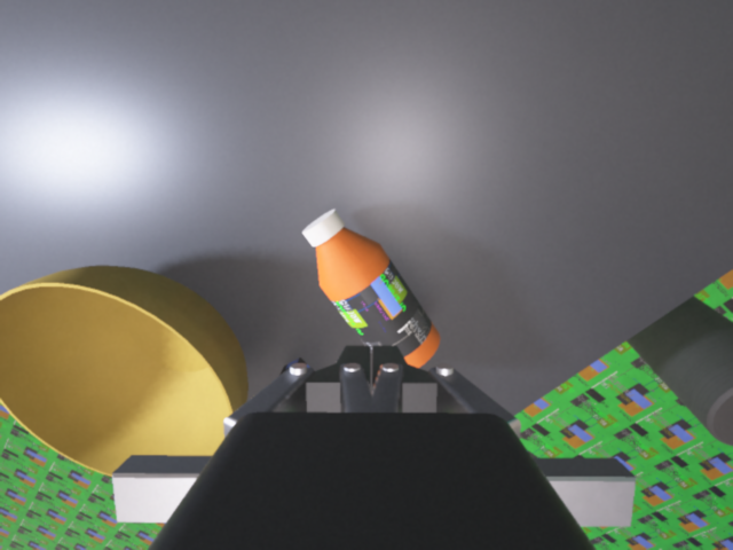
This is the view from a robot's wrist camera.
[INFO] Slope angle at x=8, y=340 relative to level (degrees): 85°
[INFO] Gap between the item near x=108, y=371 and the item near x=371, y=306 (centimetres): 9 centimetres
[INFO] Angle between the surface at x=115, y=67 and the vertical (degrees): 90°
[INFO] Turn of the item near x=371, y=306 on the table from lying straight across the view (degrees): 57°
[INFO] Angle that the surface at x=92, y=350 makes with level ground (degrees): 42°
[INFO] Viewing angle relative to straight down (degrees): 27°
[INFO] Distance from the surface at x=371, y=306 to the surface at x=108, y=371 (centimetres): 30 centimetres
